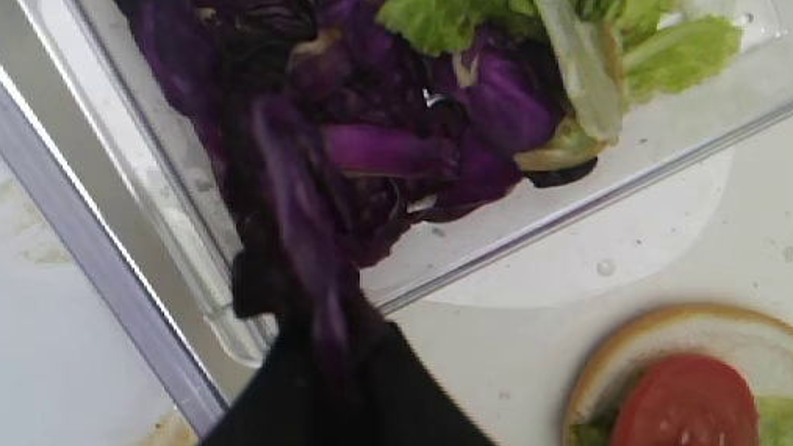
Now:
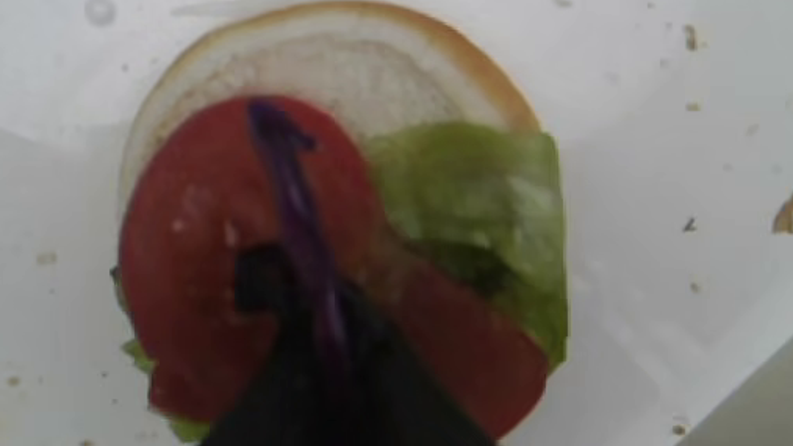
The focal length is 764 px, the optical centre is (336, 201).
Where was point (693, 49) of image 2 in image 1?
out of view
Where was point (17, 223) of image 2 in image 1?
[499, 371]
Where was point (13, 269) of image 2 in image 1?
[482, 398]
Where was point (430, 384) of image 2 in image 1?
on the gripper
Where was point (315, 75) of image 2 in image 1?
[740, 354]
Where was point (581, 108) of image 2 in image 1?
out of view
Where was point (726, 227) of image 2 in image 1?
out of view
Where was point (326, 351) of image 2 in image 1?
on the gripper
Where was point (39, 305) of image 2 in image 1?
[486, 425]
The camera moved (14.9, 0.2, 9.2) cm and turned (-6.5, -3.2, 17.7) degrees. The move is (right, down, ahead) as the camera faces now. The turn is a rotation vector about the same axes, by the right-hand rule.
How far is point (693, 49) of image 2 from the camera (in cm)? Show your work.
Same point in image 1: out of view, so can't triangulate
Estimated depth ≈ 16.6 cm
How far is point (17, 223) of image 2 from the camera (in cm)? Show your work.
Same point in image 1: (499, 371)
Lens distortion: small
Without the rotation = (499, 371) rotated by (6.5, 3.2, -17.7) degrees = (572, 221)
Parallax in x = 572 − 17 = 555 px
Pixels from centre = 572 − 336 = 236 px
Depth = (focal length × move right − pixels from centre × move ahead) / parallax = (764 × 14.9 − 236 × 9.2) / 555 = (11383.6 − 2171.2) / 555 = 9212.4 / 555 = 16.6 cm
